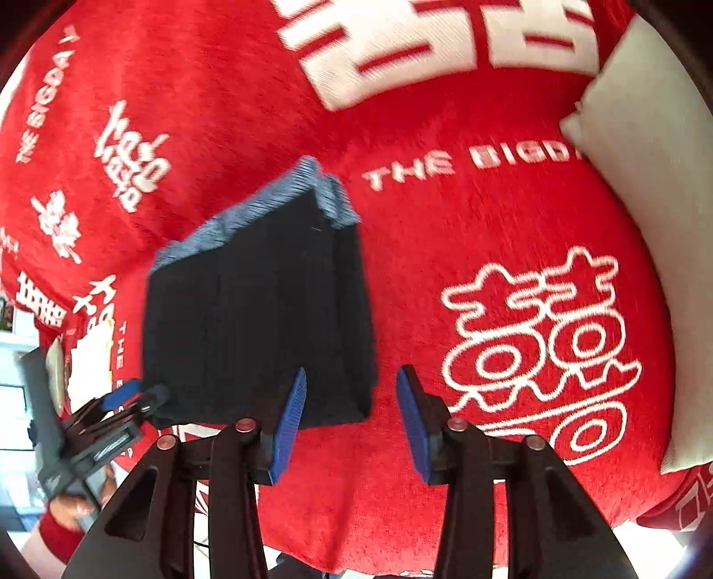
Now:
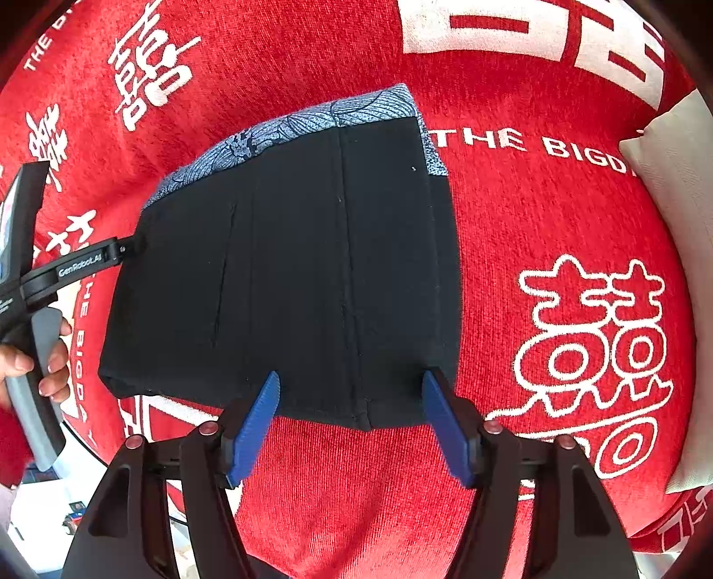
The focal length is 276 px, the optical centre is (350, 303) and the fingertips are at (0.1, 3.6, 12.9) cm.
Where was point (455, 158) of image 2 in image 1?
[386, 198]
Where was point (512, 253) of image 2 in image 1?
[436, 275]
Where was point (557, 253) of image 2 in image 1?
[480, 266]
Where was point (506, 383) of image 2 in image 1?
[436, 386]
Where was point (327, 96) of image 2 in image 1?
[282, 162]
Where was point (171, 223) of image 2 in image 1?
[177, 288]
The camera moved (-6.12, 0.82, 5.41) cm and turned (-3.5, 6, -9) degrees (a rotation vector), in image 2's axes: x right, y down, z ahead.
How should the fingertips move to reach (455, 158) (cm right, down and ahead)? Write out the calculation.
Match in image 1: (386, 198)
Lens distortion: too large to triangulate
Estimated depth ≈ 19.4 cm
Right of the camera ≈ 8.7 cm
Down from the camera ≈ -12.0 cm
Offset = (right, down, depth) − fingertips = (8.7, -12.0, 19.4) − (0.1, 3.6, 12.9) = (8.6, -15.6, 6.5) cm
Would closing now pinch that exact spot? no
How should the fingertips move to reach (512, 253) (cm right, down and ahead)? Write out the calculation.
Match in image 1: (436, 275)
Lens distortion: too large to triangulate
Estimated depth ≈ 16.3 cm
Right of the camera ≈ 11.1 cm
Down from the camera ≈ -3.4 cm
Offset = (right, down, depth) − fingertips = (11.1, -3.4, 16.3) − (0.1, 3.6, 12.9) = (11.0, -7.0, 3.4) cm
Would closing now pinch that exact spot? no
